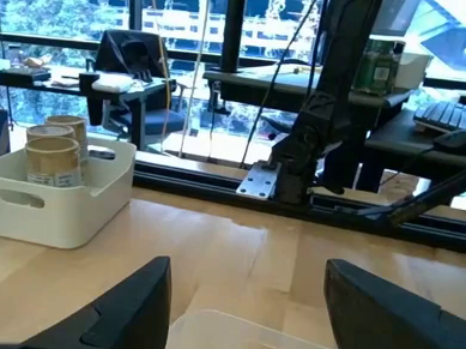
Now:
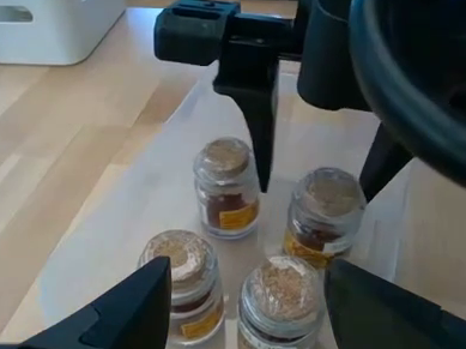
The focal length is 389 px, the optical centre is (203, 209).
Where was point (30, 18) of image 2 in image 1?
[42, 205]
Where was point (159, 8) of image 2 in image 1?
[163, 204]
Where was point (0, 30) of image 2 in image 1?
[11, 210]
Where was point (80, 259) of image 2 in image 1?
out of view
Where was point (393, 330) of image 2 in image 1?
on the gripper
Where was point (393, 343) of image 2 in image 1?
on the gripper
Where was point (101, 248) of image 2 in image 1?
out of view
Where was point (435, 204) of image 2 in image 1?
out of view
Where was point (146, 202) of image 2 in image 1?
out of view
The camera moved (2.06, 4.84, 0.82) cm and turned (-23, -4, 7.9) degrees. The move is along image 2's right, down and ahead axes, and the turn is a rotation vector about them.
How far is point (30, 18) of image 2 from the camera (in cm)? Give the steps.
Same point in image 1: (42, 205)
Lens distortion: small
Without the rotation = (42, 205) rotated by (23, 4, -7.9) degrees = (52, 65)
Shift in y = 65 - 18 = 47 px
Pixels from centre = 65 - 209 = -144 px
Depth = (focal length × move down - pixels from centre × move ahead) / shift = (389 × 4.84 - (-144) × 0.82) / 47 = (1882.76 - (-118.08)) / 47 = 2000.84 / 47 = 42.6 cm
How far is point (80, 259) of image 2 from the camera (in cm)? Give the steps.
Same point in image 1: out of view, so can't triangulate
Estimated depth ≈ 26.3 cm
